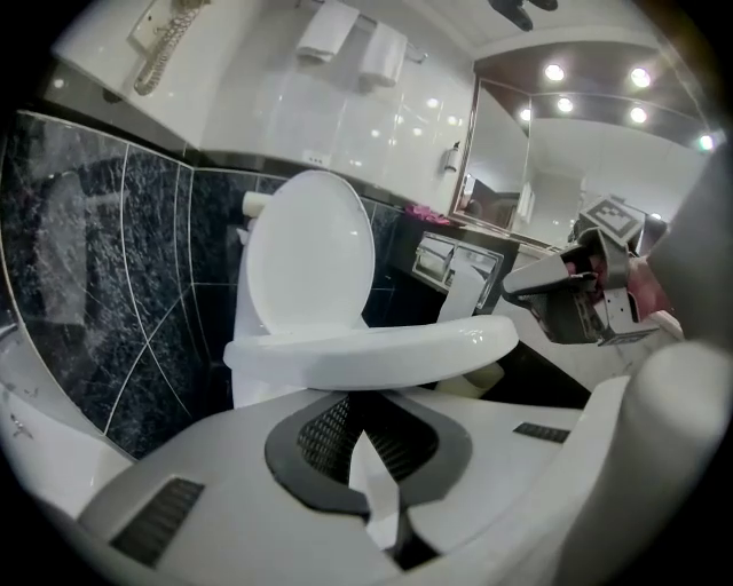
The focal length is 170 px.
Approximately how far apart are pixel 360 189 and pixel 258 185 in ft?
1.245

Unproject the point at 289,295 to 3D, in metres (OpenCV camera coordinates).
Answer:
(-0.195, 0.015, 0.433)

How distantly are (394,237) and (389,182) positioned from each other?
0.249 meters

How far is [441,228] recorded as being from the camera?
22.21 inches

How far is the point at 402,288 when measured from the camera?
0.972 meters

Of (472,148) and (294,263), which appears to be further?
(472,148)

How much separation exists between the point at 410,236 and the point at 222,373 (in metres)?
1.120

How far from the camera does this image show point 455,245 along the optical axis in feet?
1.710

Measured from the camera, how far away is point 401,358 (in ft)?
0.255

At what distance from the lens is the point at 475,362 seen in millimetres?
74

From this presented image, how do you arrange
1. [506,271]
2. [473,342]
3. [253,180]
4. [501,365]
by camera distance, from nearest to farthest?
1. [473,342]
2. [506,271]
3. [253,180]
4. [501,365]

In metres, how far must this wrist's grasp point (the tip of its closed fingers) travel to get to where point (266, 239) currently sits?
0.398

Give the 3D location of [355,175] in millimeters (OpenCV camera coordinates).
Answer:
(-31, -448, 603)

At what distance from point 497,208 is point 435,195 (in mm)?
401

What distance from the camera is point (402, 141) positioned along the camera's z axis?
60.7 centimetres

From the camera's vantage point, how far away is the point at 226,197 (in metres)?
0.442

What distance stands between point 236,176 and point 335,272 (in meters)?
0.468

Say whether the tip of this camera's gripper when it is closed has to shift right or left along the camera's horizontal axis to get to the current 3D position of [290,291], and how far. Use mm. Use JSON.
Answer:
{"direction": "left", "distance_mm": 200}

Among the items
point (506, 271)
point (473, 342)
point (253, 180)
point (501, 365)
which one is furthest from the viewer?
point (501, 365)

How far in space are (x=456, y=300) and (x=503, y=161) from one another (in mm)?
976

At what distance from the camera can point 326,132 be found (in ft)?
1.586

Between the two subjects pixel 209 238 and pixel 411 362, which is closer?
pixel 411 362

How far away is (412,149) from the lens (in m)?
0.642

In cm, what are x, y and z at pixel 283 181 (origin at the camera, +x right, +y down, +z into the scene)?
(-27.5, -37.4, 50.6)

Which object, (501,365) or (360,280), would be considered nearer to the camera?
(360,280)

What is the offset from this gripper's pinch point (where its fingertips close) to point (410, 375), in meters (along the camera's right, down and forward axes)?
(0.014, -0.012, -0.034)

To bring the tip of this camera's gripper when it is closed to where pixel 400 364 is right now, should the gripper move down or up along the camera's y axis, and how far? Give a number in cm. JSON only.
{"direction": "up", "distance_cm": 1.8}
